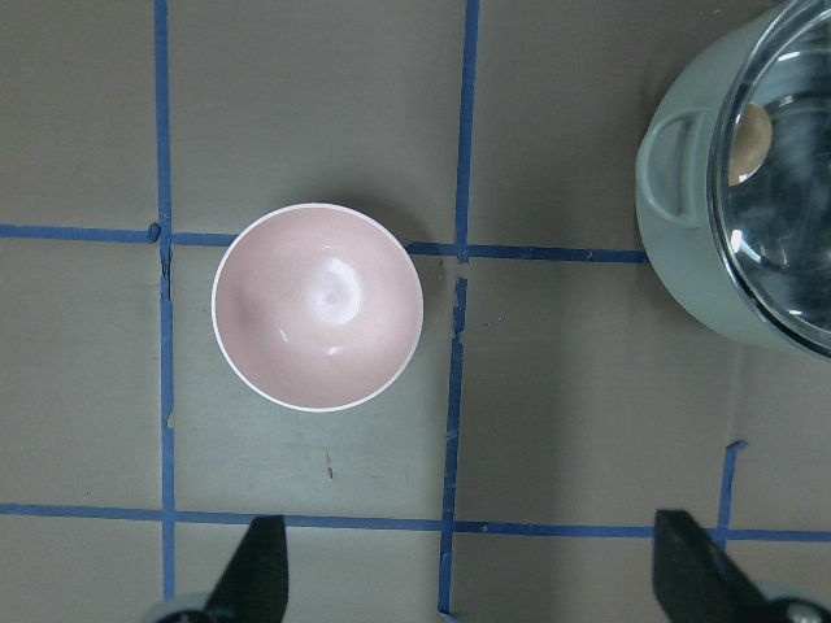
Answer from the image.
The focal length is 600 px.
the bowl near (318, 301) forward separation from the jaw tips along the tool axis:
33.2 cm
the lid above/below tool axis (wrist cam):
Up by 12.8 cm
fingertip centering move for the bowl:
Left by 9.4 cm / up by 3.2 cm
